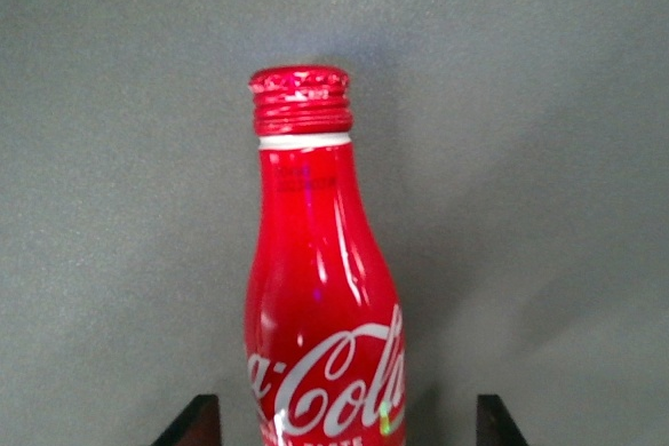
Current distance from fingertips to the coke bottle at (326,320)? Roughly is fine.

Roughly 5 centimeters.

